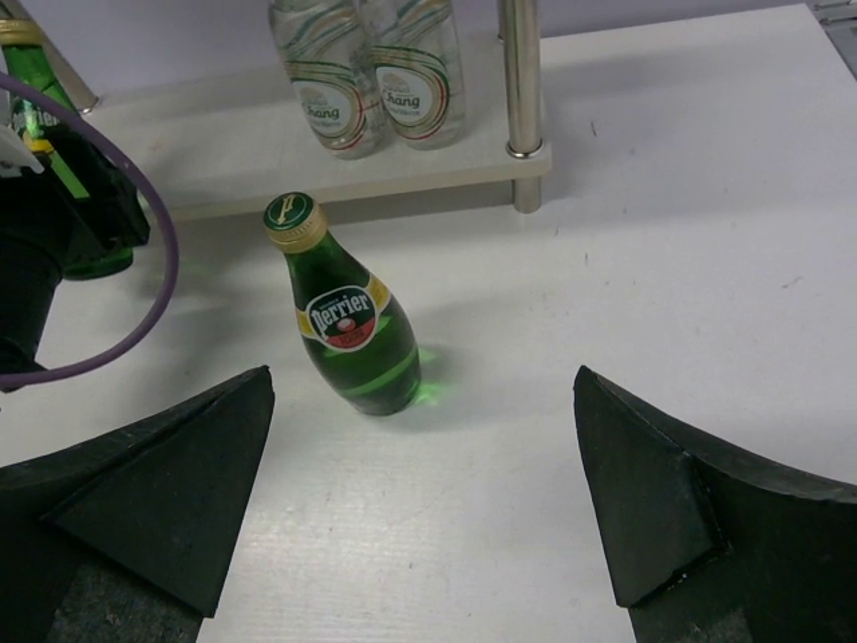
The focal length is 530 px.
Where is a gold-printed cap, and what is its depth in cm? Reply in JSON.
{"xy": [296, 221], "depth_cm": 24.6}
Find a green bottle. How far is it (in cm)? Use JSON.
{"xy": [24, 63], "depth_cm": 36.7}
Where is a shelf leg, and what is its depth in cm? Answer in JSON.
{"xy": [528, 114], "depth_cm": 38.3}
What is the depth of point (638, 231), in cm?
43.7
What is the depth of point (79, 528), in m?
0.071
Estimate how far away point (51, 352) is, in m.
0.475
